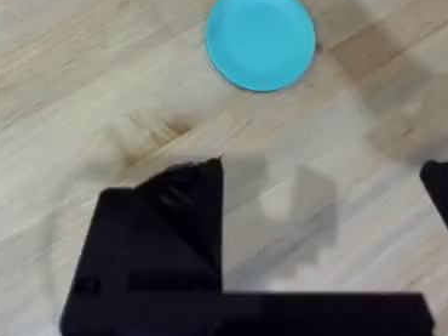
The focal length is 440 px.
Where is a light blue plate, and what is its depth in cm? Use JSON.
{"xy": [259, 32], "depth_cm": 46.0}
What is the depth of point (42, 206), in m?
0.42
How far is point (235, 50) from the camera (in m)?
0.45
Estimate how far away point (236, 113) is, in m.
0.45
